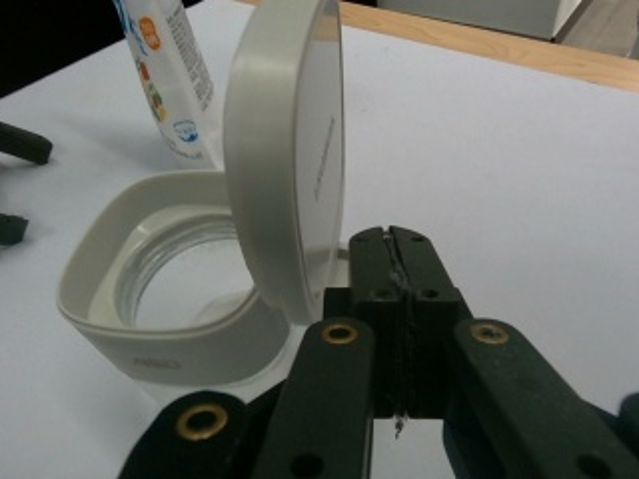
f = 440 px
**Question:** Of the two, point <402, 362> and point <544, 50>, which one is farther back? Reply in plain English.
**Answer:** That's point <544, 50>.

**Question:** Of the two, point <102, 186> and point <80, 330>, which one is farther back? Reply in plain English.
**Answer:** That's point <102, 186>.

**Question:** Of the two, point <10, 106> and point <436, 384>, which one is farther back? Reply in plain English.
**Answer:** That's point <10, 106>.

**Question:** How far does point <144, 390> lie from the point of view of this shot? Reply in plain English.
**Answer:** It's about 0.234 metres away.

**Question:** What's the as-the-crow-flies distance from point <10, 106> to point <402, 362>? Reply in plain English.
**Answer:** Estimated: 0.534 metres.

